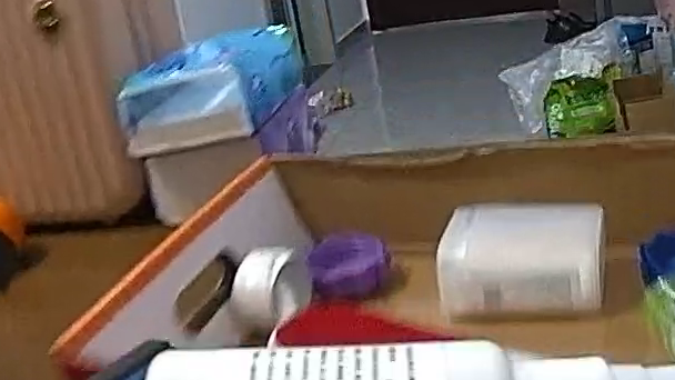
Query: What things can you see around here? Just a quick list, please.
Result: Cardboard box, white bottle, clear plastic container, purple lid, white cap, suitcase, plastic bags
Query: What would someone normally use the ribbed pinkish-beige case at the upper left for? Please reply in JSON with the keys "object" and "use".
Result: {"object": "suitcase", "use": "carrying clothes and belongings when travelling"}
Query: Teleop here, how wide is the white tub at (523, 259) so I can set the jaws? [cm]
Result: 8.6
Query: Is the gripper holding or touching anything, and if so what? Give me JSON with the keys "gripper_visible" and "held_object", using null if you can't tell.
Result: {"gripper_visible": null, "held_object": null}
